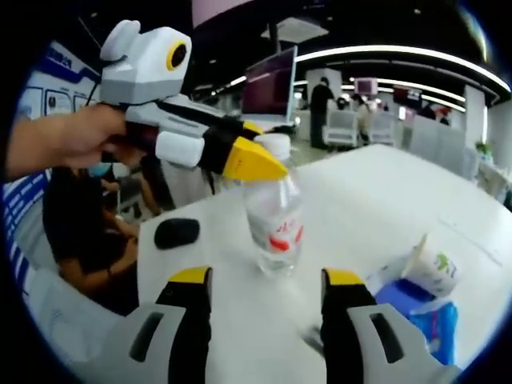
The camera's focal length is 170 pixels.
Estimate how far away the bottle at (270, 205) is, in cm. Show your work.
True span: about 5.2 cm
Opposite edges: (247, 209), (301, 200)
Span in pixels = sqrt((301 - 247)^2 + (209 - 200)^2) = 55 px
Depth = focal length * true span / span in pixels = 170 * 5.2 / 55 = 16.1 cm
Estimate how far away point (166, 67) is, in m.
0.087
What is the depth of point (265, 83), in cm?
49.5
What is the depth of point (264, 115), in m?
0.526
